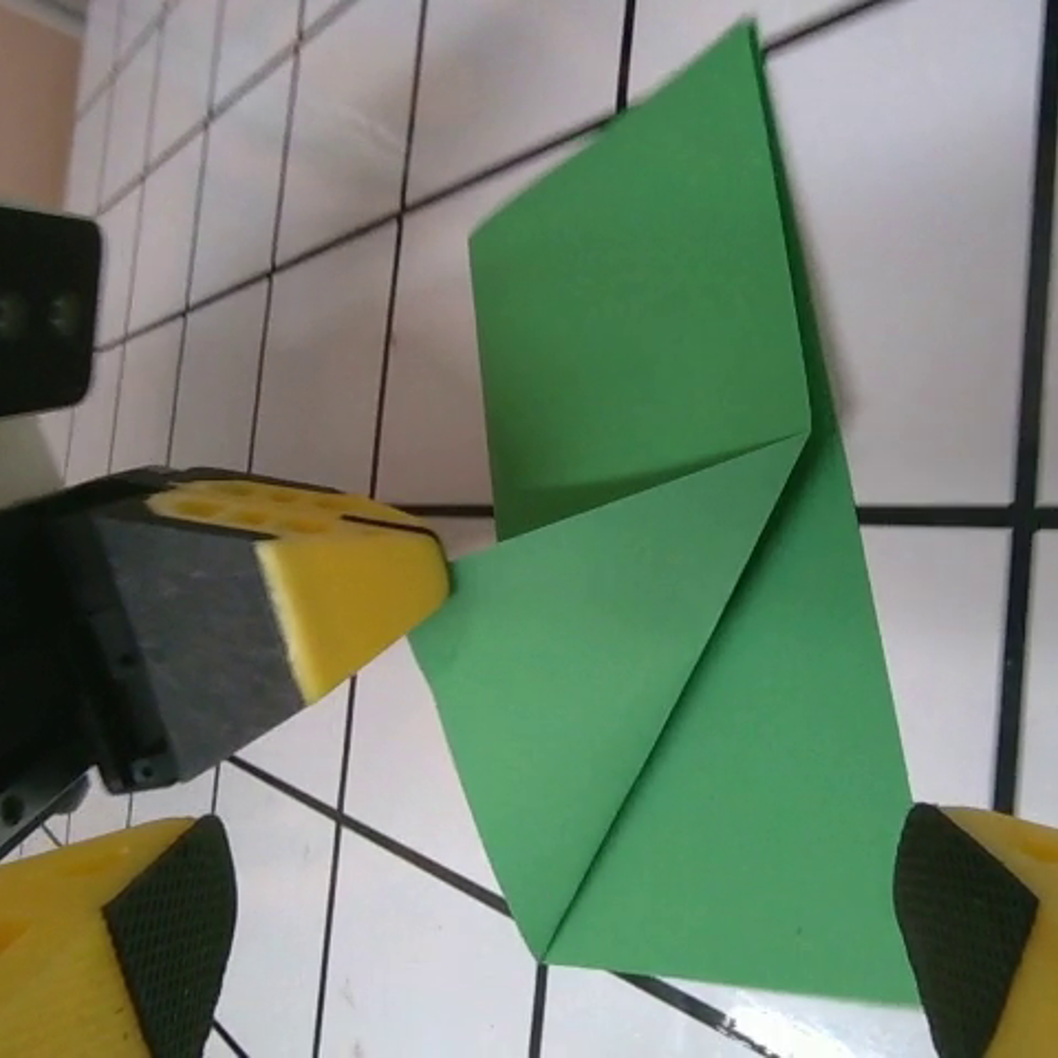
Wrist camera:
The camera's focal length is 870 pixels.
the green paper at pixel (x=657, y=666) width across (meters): 0.09
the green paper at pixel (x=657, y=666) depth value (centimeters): 18
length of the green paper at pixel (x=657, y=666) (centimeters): 20
